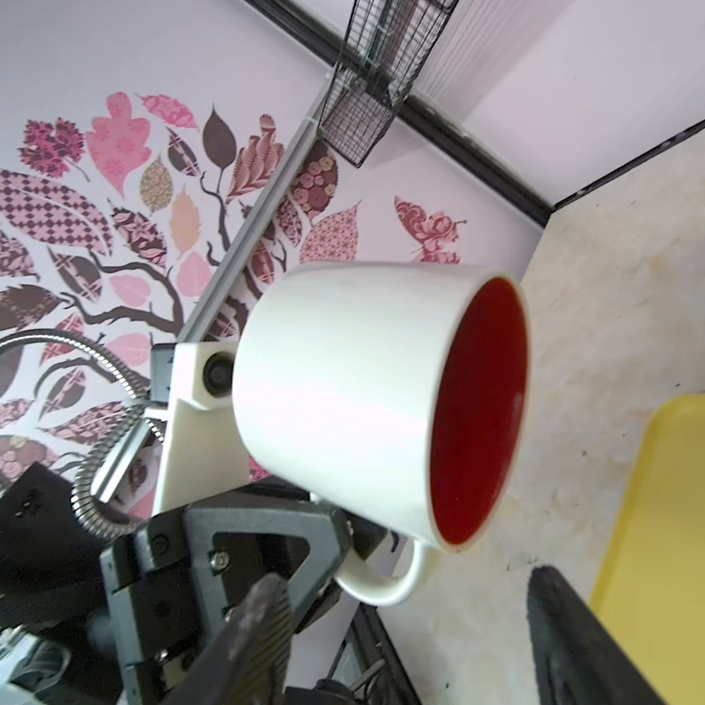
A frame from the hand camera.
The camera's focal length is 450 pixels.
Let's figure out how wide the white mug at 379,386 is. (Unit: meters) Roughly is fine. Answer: 0.10 m
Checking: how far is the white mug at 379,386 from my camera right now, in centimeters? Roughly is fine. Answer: 12 cm
